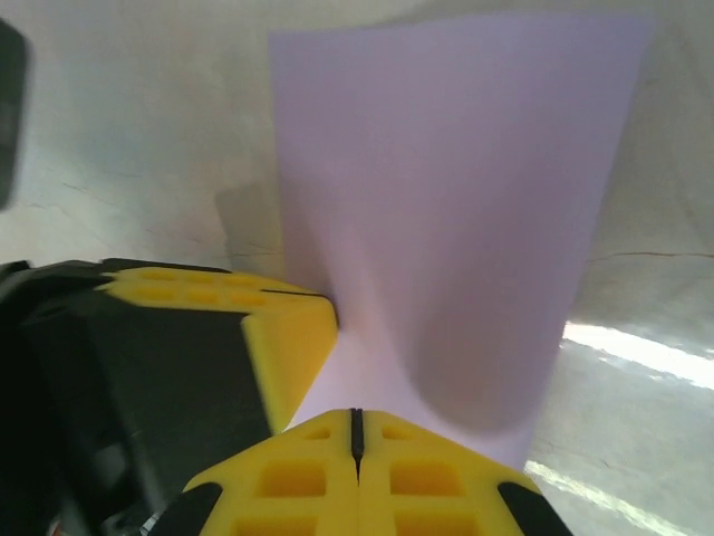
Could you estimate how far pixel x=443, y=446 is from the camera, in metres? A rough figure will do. 0.07 metres
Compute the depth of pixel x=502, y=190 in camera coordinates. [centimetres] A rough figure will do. 10 centimetres
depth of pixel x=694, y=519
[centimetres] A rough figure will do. 11 centimetres
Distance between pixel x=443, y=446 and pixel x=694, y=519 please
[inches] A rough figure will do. 3 inches
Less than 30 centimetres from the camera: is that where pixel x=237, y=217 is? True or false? true
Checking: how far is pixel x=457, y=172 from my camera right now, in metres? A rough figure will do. 0.10 metres
